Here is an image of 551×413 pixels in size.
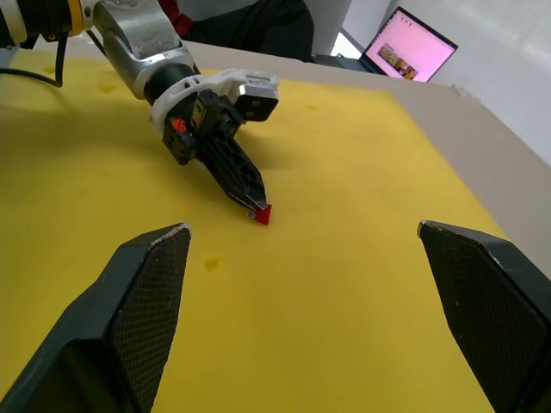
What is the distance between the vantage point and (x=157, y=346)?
0.075m

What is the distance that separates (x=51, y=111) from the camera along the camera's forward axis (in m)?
0.304

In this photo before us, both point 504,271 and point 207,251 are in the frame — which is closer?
point 504,271

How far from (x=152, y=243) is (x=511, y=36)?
131.8 cm

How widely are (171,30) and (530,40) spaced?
1.133 m

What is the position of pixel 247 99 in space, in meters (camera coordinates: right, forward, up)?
(-0.023, 0.284, 0.089)

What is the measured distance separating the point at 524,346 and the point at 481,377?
0.018 m

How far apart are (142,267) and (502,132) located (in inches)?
28.25

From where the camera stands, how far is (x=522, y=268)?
2.64 inches

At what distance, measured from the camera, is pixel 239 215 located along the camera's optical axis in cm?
27.9

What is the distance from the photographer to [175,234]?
90 millimetres

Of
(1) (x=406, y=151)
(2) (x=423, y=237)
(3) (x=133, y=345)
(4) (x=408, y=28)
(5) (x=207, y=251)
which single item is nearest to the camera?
(3) (x=133, y=345)

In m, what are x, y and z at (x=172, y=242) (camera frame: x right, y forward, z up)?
(-0.026, 0.087, -0.009)

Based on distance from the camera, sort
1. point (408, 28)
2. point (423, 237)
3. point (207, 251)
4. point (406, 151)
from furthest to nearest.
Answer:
point (408, 28)
point (406, 151)
point (207, 251)
point (423, 237)

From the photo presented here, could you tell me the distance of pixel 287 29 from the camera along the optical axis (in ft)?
3.098

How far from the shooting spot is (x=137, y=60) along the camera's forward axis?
0.871ft

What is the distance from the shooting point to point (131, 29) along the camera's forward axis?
0.259 metres

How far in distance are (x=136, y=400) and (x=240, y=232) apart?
203mm

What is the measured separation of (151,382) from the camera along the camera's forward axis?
7.1 centimetres

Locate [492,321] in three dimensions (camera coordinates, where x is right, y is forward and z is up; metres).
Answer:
(0.045, 0.070, -0.024)

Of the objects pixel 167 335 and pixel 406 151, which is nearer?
pixel 167 335

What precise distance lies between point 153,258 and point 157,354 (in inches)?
0.85

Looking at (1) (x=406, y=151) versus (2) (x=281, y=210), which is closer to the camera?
(2) (x=281, y=210)
